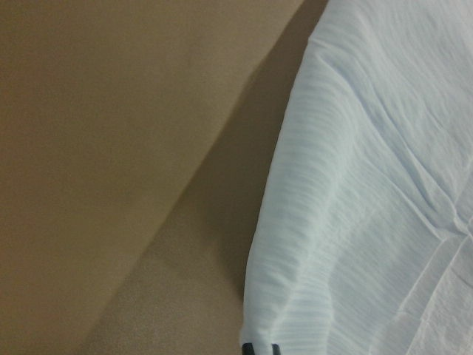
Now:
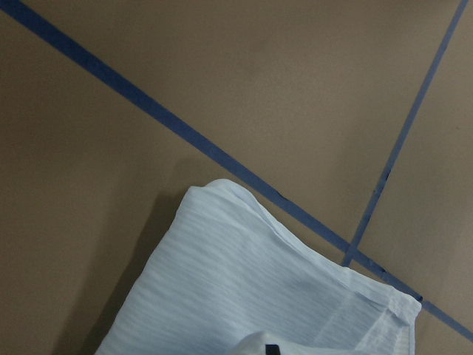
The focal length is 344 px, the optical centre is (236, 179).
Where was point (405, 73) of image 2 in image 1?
out of view
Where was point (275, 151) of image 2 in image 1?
out of view
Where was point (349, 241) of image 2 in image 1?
out of view
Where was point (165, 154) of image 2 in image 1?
out of view
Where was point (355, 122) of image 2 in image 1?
out of view
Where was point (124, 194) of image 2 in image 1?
out of view
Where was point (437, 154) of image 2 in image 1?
out of view
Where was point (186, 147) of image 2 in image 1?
out of view
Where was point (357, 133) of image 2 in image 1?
out of view
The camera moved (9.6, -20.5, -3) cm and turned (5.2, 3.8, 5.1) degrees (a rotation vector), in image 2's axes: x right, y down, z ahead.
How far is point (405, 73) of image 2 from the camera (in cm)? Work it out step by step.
Match in image 1: out of view, so can't triangulate
Depth ≈ 33.6 cm
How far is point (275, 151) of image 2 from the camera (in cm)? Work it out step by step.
Match in image 1: out of view, so can't triangulate
Depth ≈ 26.8 cm
